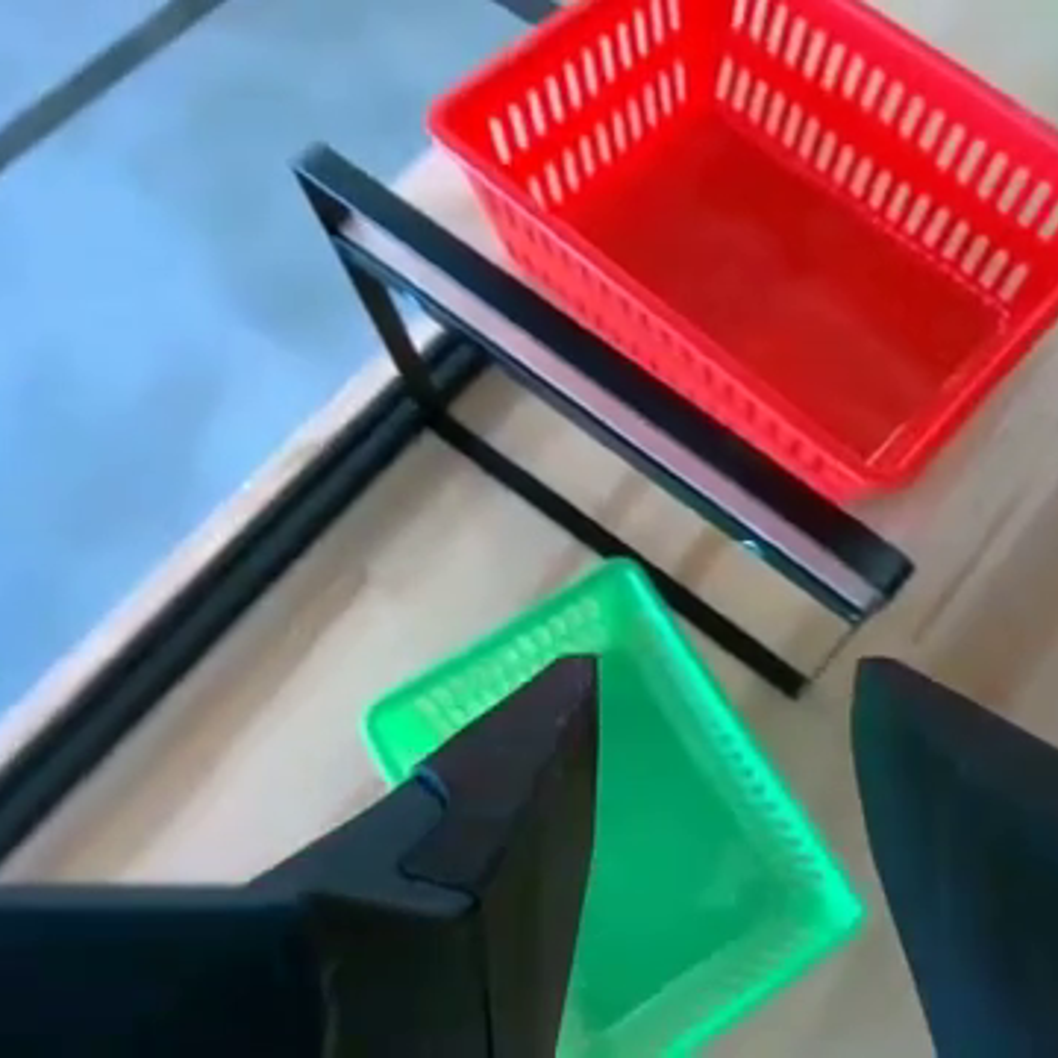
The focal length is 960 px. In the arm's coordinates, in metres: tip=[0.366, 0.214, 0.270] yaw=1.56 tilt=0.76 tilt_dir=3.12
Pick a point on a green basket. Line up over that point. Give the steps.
Green basket: at (650, 809)
Where the gripper would land: (679, 880)
Error right in the image: about -0.011 m
Error up in the image: about 0.027 m
Image right, in the arm's axes = (cos(yaw), sin(yaw)) = (cos(1.56), sin(1.56)) = (0.011, 1.000)
Image up, in the arm's axes = (-sin(yaw), cos(yaw)) = (-1.000, 0.011)
Move = error right * image right + error up * image up = -0.011 * (0.011, 1.000) + 0.027 * (-1.000, 0.011) = (-0.027, -0.011) m
New position = tip + move = (0.366, 0.214) + (-0.027, -0.011) = (0.339, 0.203) m
Length of the move = sqrt((-0.027)^2 + (-0.011)^2) = 0.029 m
Already lined up (within 0.02 m)? 0.029 >= 0.02, so no
